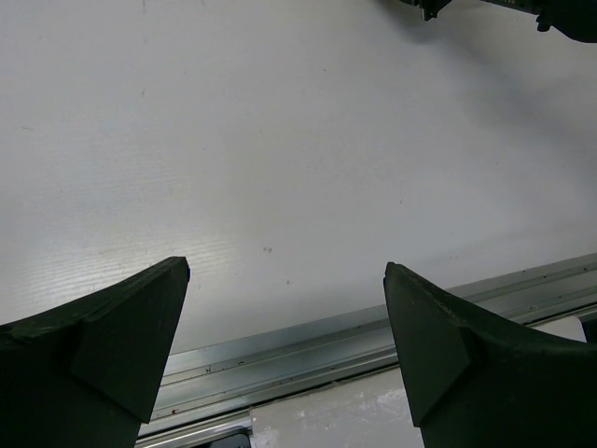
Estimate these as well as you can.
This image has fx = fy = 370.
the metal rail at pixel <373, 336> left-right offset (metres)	0.088 right
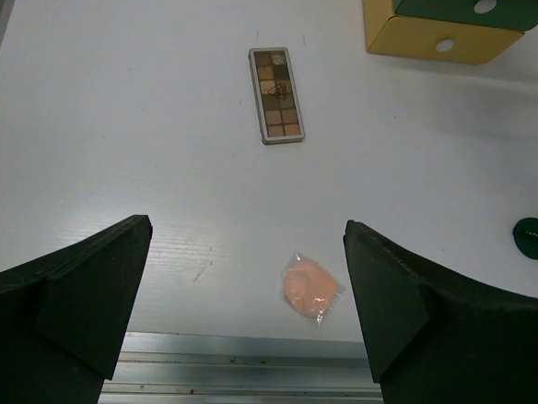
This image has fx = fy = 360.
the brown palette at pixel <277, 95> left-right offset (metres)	0.026 right
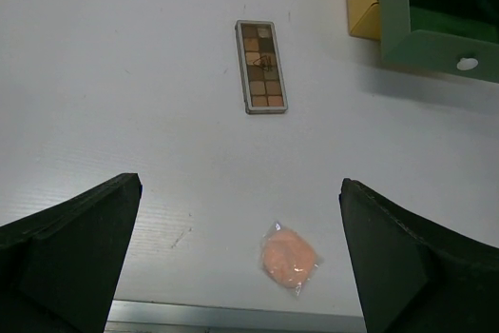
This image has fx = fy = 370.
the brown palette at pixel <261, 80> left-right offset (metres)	0.015 right
